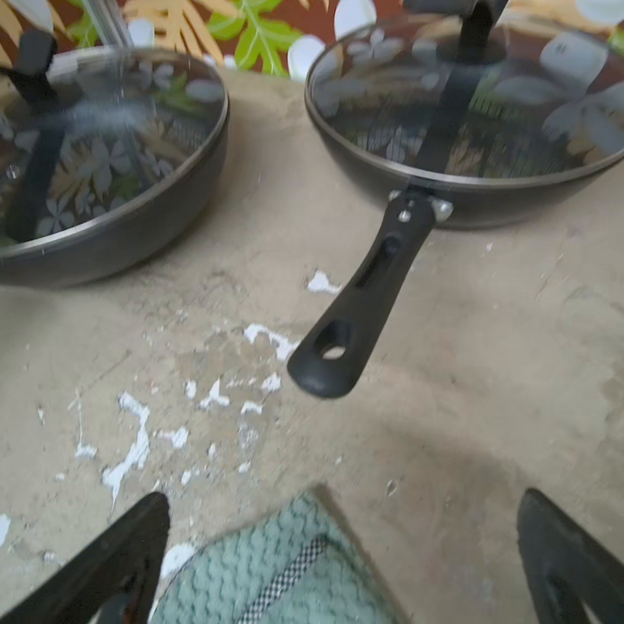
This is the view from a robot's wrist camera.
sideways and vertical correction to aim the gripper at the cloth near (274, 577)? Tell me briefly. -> Translate 1.4 inches to the left and 4.8 inches down.
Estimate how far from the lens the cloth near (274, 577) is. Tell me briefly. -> The camera is 7.6 inches from the cloth near (274, 577).
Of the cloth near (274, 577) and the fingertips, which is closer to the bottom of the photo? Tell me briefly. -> The cloth near (274, 577) is nearer the bottom of the photo than the fingertips.
